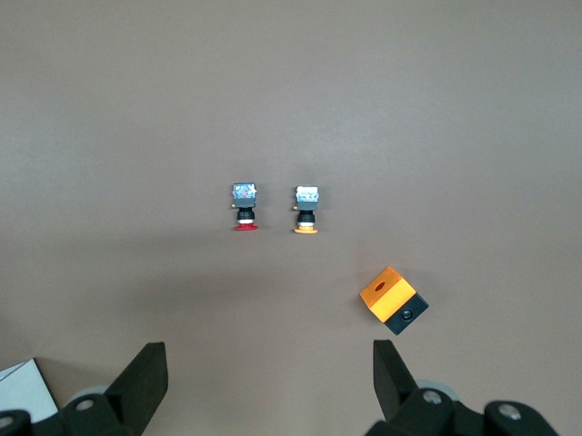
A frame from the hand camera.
the orange-and-black cube at (393, 300) distance from lens:
0.544 m
the red-capped button at (245, 207) distance to camera:
0.568 m
depth to the orange-capped button at (306, 209):
0.572 m
viewer distance to pixel (519, 72):
0.577 m
depth at pixel (15, 94):
0.562 m
